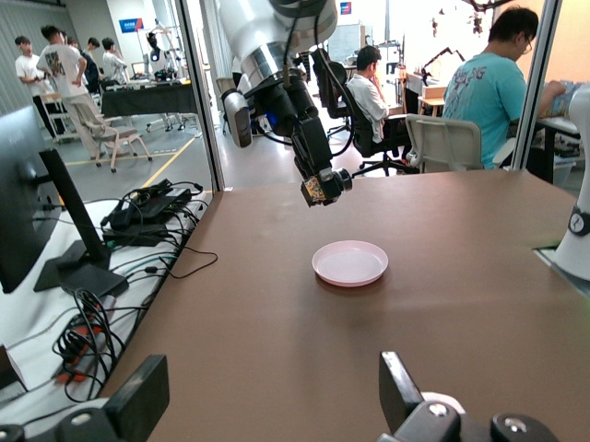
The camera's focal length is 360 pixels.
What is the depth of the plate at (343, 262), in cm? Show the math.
True span ≈ 18.2 cm
Opposite edges: (312, 263), (387, 263)
Span in the image = 387 - 312 = 75 px
Distance from the camera = focal length × true span / span in the image = 360 × 18.2 / 75 = 87.4 cm
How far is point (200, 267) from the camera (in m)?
0.958
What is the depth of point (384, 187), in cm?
135.0
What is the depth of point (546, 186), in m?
1.228
